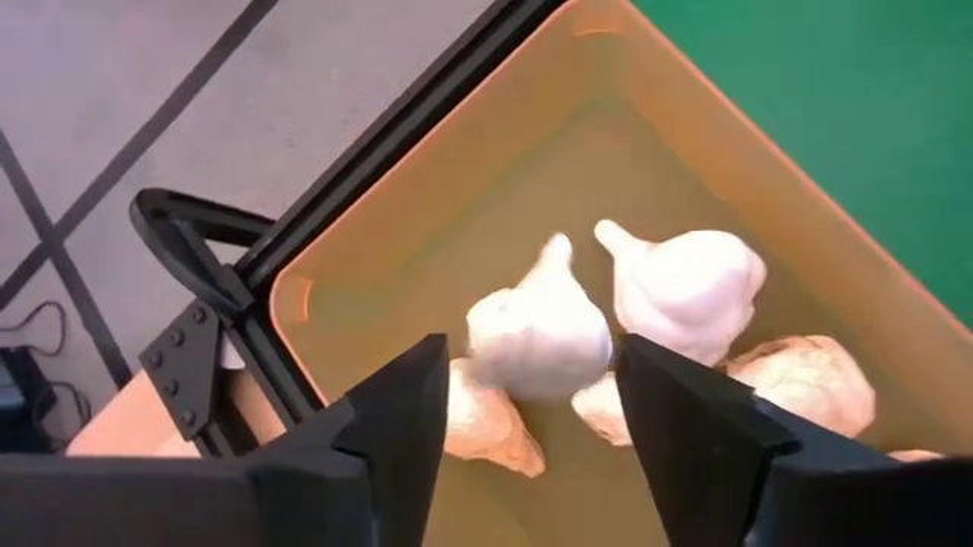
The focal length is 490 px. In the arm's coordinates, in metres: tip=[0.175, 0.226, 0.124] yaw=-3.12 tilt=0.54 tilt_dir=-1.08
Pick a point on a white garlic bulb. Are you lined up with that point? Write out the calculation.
White garlic bulb: pixel (596, 401)
Going straight down, the gripper lands at: (574, 354)
Gap right in the image ~ 0.008 m
Gap up in the image ~ -0.019 m
Image right, in the arm's axes = (cos(yaw), sin(yaw)) = (cos(-3.12), sin(-3.12)) = (-1.000, -0.022)
Image up, in the arm's axes = (-sin(yaw), cos(yaw)) = (0.022, -1.000)
Move = gap right * image right + gap up * image up = 0.008 * (-1.000, -0.022) + (-0.019) * (0.022, -1.000) = (-0.008, 0.019) m
Target = tip + move = (0.175, 0.226) + (-0.008, 0.019) = (0.167, 0.245) m
Length of the move = sqrt((-0.008)**2 + 0.019**2) = 0.021 m
Lined up (within 0.02 m)? 0.021 >= 0.02, so no
